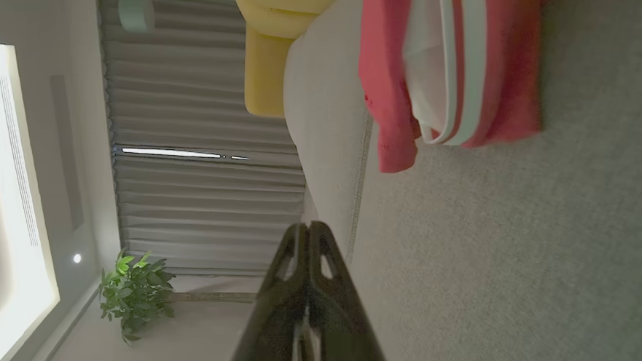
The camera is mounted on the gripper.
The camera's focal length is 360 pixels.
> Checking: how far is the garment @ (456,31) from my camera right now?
14.5 centimeters.
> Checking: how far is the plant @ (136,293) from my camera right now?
312.8 centimeters.
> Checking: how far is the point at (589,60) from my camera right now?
13.7 centimeters.
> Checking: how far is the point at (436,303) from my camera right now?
21.9 centimeters.
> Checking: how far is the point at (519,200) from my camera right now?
16.3 centimeters.
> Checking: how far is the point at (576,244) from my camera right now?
13.5 centimeters.
